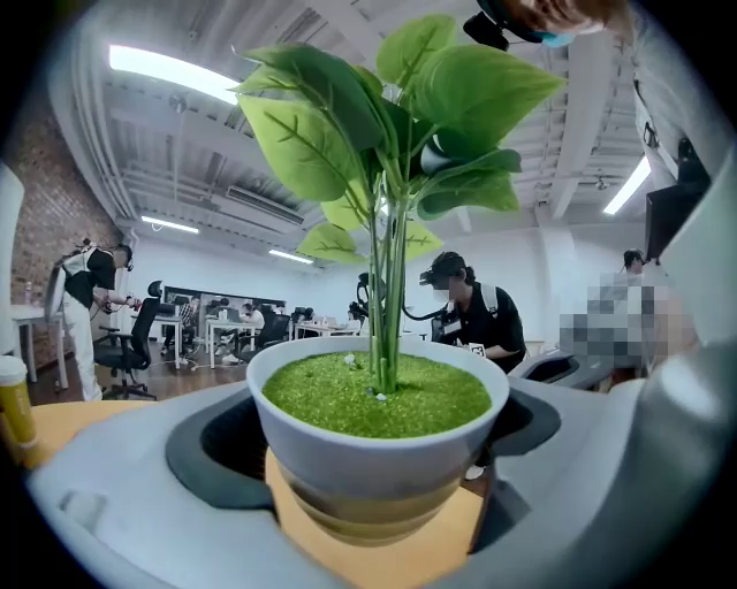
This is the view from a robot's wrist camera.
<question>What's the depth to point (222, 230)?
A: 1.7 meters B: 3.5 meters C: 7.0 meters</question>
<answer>B</answer>
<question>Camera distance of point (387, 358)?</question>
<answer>0.1 meters.</answer>
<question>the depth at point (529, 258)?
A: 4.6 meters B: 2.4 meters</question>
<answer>B</answer>
